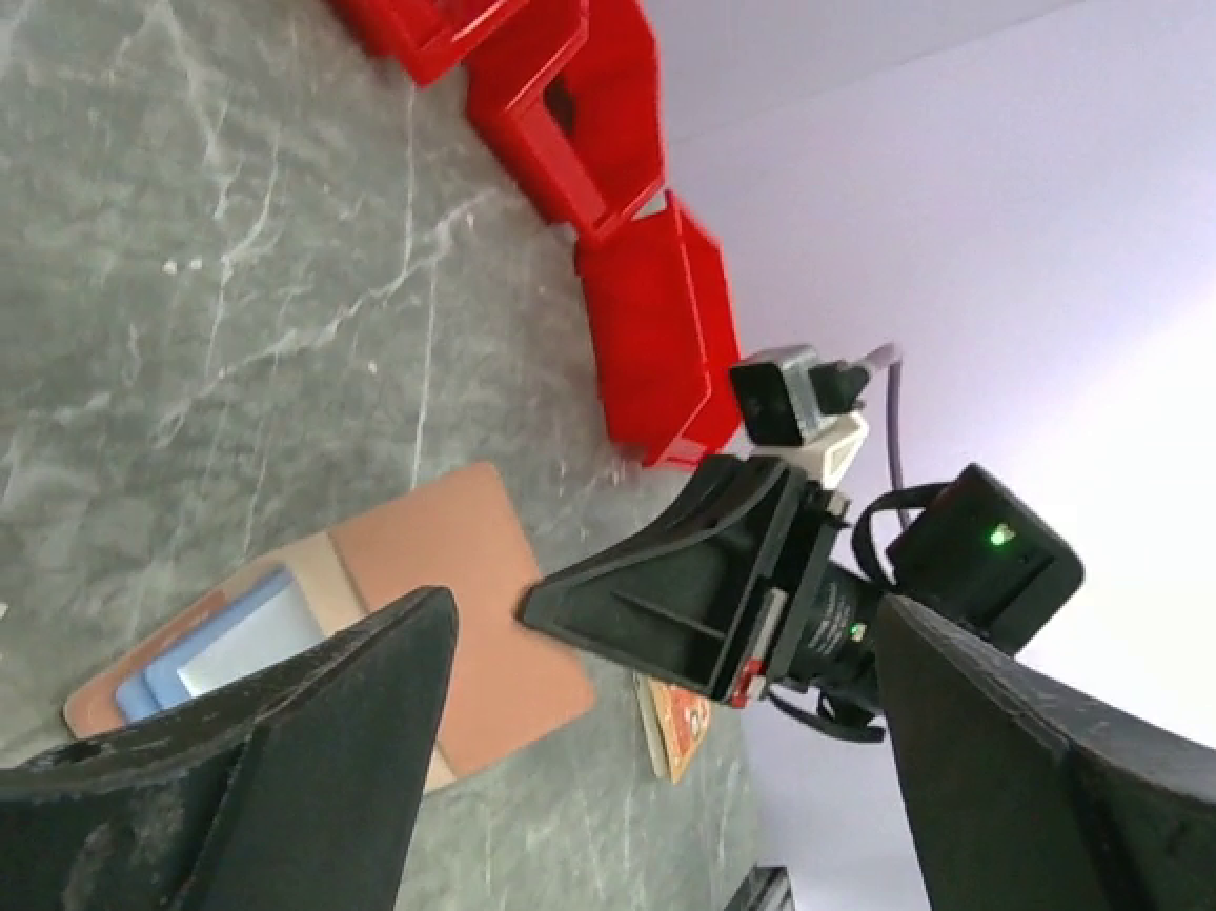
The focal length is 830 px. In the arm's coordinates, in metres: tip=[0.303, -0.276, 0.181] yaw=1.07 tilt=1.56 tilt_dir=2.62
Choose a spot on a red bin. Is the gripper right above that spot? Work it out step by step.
Red bin: at (657, 285)
Where the gripper would land: (61, 747)
Gap right in the image ≈ 0.184 m
Gap up in the image ≈ 0.384 m
Image right, in the arm's axes = (cos(yaw), sin(yaw)) = (cos(1.07), sin(1.07)) = (0.480, 0.877)
Image up, in the arm's axes = (-sin(yaw), cos(yaw)) = (-0.877, 0.480)
Move = gap right × image right + gap up × image up = 0.184 × (0.480, 0.877) + 0.384 × (-0.877, 0.480) = (-0.248, 0.346) m
New position = tip + move = (0.303, -0.276) + (-0.248, 0.346) = (0.055, 0.070) m
Length of the move = √((-0.248)² + 0.346²) = 0.426 m
Lined up (within 0.02 m)? 0.426 ≥ 0.02, so no
